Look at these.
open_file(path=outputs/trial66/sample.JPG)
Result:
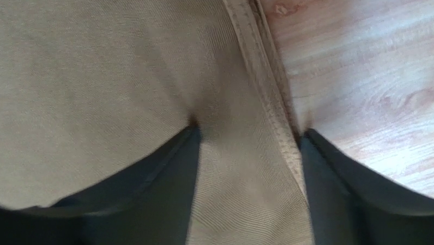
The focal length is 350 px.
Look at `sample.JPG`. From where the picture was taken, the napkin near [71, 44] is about 13.1 centimetres away.
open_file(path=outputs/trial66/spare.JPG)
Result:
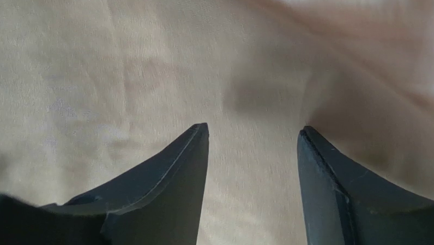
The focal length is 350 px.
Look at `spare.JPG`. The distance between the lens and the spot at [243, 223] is 21.4 centimetres.
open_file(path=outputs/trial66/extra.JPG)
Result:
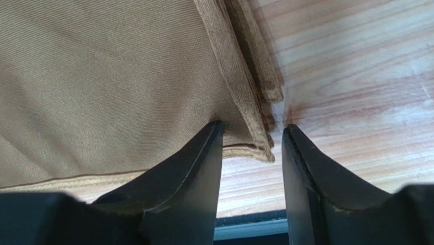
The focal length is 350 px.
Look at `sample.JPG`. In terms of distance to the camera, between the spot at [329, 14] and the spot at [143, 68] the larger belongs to the spot at [143, 68].
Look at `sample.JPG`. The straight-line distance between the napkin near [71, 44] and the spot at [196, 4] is 5.0 centimetres.
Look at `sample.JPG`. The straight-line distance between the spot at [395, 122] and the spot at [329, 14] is 5.8 centimetres.
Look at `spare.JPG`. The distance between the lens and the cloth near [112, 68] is 17.8 centimetres.
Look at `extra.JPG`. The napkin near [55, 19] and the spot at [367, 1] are 11.1 centimetres apart.
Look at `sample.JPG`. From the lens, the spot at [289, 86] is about 13.2 centimetres away.
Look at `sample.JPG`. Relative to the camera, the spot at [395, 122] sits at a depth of 13.8 centimetres.
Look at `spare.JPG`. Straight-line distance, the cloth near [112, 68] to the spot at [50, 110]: 6.7 centimetres.
